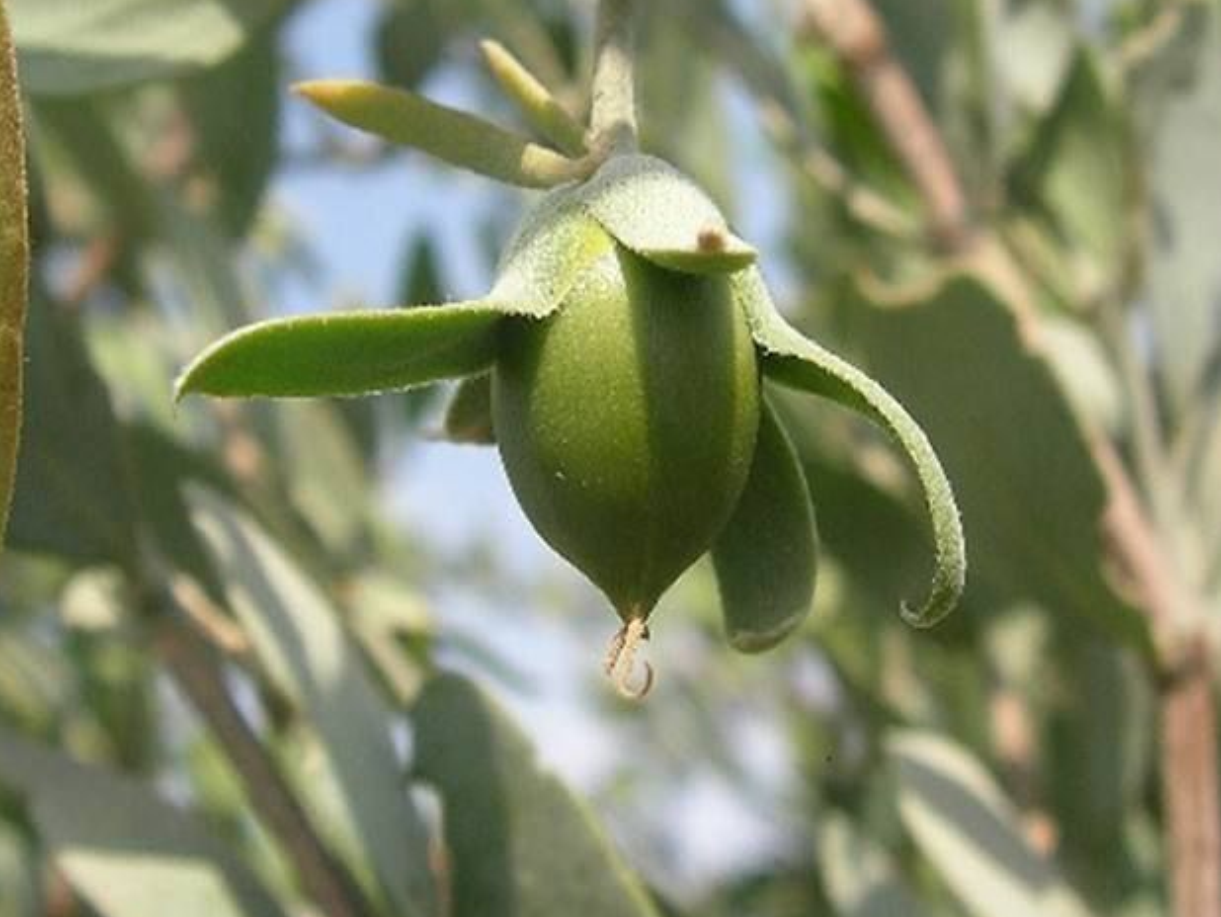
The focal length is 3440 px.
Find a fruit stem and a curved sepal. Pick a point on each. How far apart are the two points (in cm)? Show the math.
Fruit stem: at (615, 56), depth ~ 16.2 cm
Curved sepal: at (876, 408), depth ~ 14.7 cm
Offset across the image ~ 2.0 cm
Depth offset = 16.2 - 14.7 = 1.5 cm
Distance = sqrt(offset across the image**2 + depth offset**2) = sqrt(2.0**2 + 1.5**2) = 2.5 cm
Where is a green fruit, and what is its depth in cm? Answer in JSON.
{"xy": [631, 421], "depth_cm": 15.0}
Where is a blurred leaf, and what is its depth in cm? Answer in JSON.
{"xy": [330, 722], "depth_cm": 20.6}
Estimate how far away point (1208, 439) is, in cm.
24.6
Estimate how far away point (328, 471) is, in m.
0.297
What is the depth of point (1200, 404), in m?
0.247
